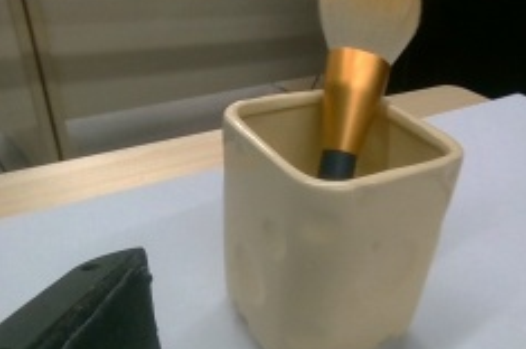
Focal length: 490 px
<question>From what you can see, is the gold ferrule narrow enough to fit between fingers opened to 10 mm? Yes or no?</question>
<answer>no</answer>
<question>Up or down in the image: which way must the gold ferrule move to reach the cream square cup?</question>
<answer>down</answer>
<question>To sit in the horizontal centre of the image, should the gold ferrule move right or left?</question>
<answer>left</answer>
